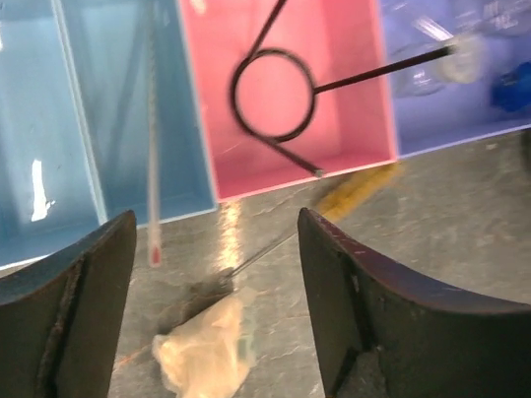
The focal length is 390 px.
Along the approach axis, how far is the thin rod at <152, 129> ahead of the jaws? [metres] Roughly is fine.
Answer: Around 0.14 metres to go.
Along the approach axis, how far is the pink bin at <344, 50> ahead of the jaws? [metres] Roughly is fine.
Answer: Around 0.21 metres to go.
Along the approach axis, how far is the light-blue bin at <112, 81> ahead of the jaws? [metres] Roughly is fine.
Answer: Around 0.17 metres to go.
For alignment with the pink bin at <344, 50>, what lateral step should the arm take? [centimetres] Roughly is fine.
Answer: It's 11 centimetres to the right.
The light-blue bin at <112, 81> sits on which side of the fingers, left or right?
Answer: My answer: left.
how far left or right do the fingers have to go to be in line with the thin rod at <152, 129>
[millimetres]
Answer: Roughly 54 millimetres to the left for the thin rod at <152, 129>.
